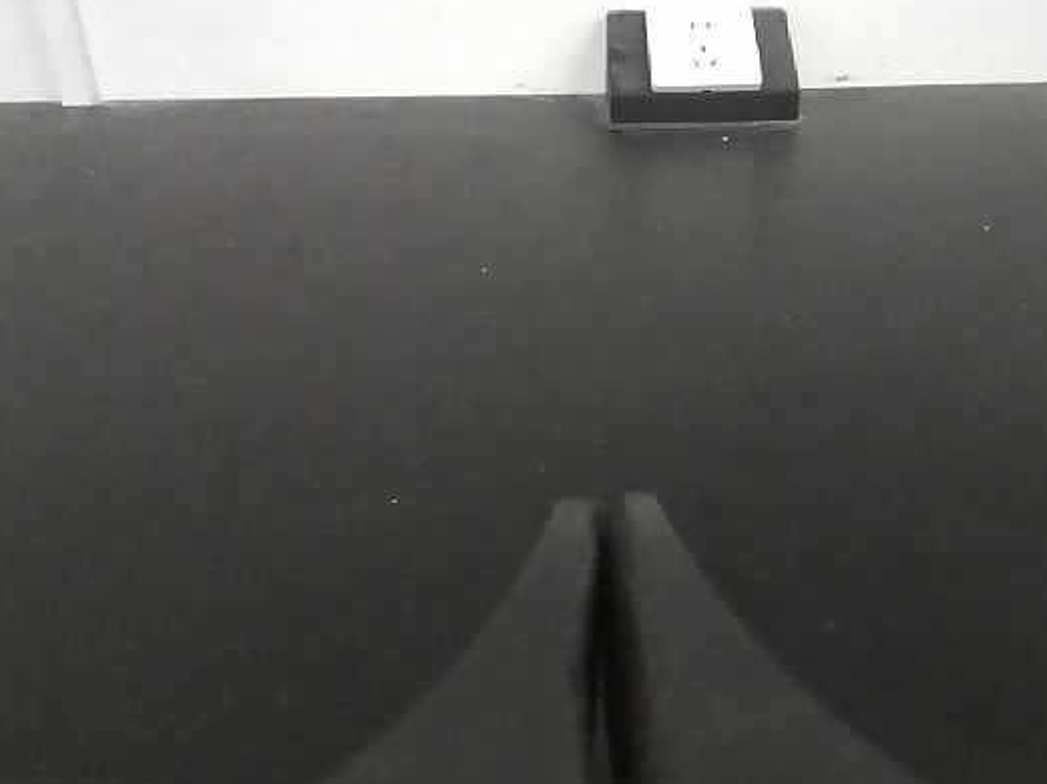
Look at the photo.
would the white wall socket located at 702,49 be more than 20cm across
No

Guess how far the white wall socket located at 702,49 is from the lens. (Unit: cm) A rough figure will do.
78cm

